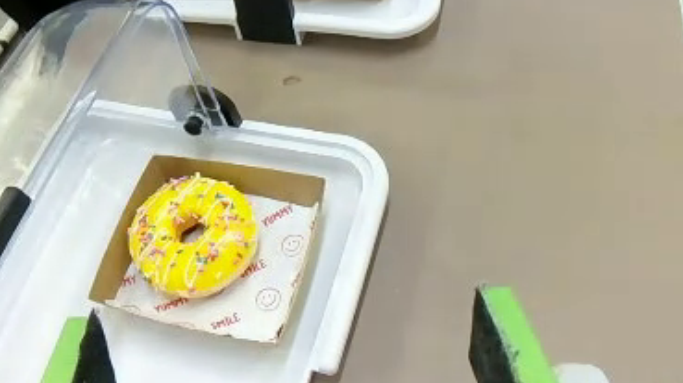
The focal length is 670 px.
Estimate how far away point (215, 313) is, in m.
0.451
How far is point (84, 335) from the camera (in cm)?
12.6
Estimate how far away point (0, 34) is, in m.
2.118
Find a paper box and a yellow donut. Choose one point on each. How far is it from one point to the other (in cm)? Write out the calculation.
Paper box: pixel (250, 309), depth ≈ 45.1 cm
Yellow donut: pixel (189, 269), depth ≈ 45.0 cm
Difference in the image plane ≈ 5.1 cm
Depth difference = 45.1 − 45.0 = 0.1 cm
Straight-line distance = √(difference in the image plane² + depth difference²) = √(5.1² + 0.1²) = 5.1 cm
